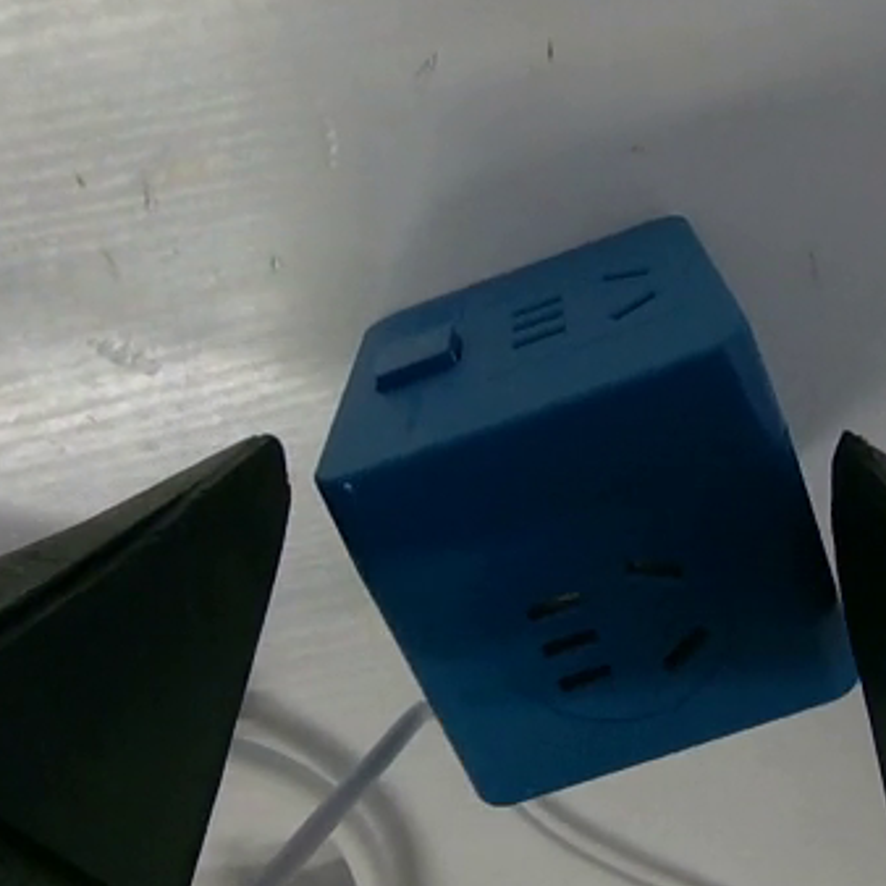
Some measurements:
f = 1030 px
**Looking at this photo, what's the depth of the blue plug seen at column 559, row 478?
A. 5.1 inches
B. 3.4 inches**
A.

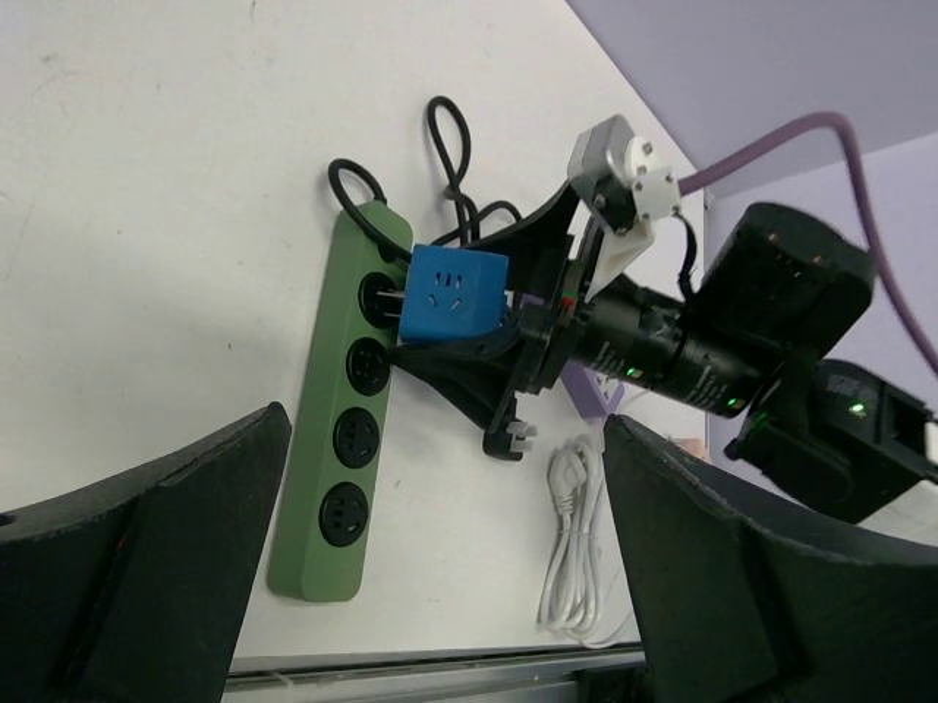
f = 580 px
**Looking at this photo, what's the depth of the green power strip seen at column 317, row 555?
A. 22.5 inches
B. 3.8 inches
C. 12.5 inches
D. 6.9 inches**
C.

